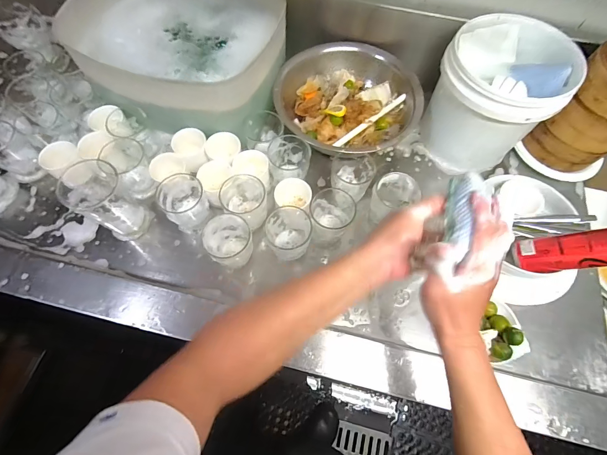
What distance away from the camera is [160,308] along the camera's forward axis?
534mm

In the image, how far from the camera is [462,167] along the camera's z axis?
2.195ft

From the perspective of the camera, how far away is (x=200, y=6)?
0.666m

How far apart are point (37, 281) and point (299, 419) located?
3.317 ft

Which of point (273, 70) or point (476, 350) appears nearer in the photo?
point (476, 350)

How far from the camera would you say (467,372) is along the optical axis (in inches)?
12.62

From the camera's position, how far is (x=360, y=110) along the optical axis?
0.638 metres

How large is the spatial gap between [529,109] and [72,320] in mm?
1216

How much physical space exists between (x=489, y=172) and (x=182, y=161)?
2.070 feet

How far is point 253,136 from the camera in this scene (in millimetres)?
639

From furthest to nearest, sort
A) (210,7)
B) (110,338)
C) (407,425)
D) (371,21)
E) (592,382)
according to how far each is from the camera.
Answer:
(407,425) → (110,338) → (371,21) → (210,7) → (592,382)

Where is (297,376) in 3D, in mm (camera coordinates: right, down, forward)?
(-23, 589, 1242)

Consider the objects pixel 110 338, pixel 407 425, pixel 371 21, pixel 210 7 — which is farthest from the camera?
pixel 407 425

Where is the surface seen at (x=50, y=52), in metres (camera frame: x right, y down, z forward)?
(-0.581, -0.402, 0.719)

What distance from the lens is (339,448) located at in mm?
1167

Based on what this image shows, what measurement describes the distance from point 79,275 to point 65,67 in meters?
0.477

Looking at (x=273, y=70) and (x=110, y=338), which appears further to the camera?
(x=110, y=338)

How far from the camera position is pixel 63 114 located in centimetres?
64.6

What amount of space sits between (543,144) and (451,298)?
504 mm

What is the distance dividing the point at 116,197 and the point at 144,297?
7.72 inches

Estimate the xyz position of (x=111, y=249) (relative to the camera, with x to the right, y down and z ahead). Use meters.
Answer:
(-0.355, 0.041, 0.579)

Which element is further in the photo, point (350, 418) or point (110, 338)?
point (350, 418)

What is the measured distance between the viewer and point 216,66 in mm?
597
